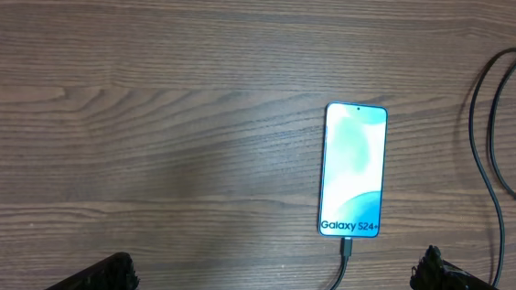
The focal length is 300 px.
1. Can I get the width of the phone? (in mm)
approximately 74 millimetres
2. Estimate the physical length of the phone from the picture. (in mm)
approximately 156 millimetres
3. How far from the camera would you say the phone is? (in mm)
approximately 352 millimetres
